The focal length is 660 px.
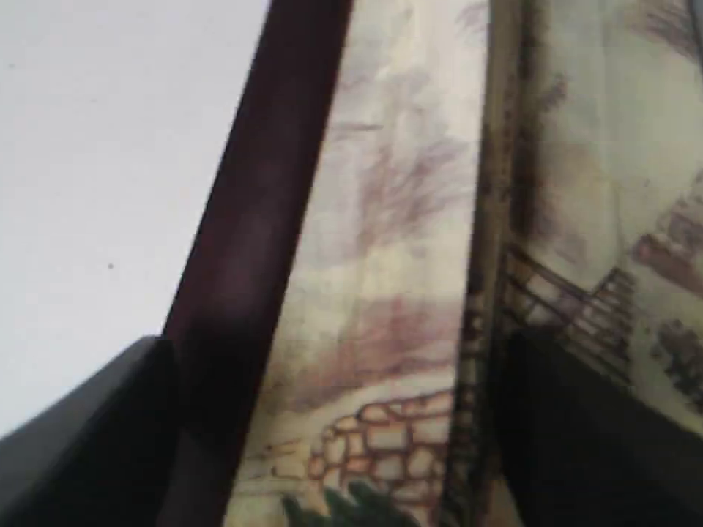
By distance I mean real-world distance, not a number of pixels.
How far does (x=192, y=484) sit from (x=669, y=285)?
0.092 metres

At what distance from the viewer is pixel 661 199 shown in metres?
0.122

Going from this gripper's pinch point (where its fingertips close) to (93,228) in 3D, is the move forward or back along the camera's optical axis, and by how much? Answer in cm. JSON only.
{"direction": "forward", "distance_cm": 2.9}

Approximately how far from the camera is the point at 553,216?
4.69 inches

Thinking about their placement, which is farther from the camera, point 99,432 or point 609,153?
point 609,153

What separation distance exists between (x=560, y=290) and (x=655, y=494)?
5.1 cm

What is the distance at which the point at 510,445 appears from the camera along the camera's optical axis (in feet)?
0.364

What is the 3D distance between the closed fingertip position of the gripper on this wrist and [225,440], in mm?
21

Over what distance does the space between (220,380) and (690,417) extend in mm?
81

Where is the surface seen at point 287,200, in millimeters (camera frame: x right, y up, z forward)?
(-12, 12, 124)

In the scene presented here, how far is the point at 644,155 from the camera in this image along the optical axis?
123mm

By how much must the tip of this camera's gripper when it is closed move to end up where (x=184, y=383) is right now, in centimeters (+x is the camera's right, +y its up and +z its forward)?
(-2.8, -0.1, 0.3)

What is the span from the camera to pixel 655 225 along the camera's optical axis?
0.397 ft

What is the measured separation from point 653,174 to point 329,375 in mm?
70

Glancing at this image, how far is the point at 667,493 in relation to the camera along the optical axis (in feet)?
0.230

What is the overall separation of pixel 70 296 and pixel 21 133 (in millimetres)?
44

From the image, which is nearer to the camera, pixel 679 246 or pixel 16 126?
pixel 679 246

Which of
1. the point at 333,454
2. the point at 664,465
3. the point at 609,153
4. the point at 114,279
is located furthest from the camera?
the point at 114,279

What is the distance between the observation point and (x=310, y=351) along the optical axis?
11.0 cm

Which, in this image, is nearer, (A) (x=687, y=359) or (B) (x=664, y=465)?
(B) (x=664, y=465)

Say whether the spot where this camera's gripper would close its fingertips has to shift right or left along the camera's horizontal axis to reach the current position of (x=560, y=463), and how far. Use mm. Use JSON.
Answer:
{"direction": "right", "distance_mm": 31}

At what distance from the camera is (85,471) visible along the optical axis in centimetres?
8.0

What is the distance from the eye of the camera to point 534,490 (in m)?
0.103

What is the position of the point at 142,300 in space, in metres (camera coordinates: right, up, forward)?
(-0.047, -0.008, 0.146)

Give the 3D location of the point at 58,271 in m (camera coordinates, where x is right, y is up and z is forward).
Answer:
(-0.068, -0.002, 0.152)

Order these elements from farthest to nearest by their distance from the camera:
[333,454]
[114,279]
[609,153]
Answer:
[114,279]
[609,153]
[333,454]

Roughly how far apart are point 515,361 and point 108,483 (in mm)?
63
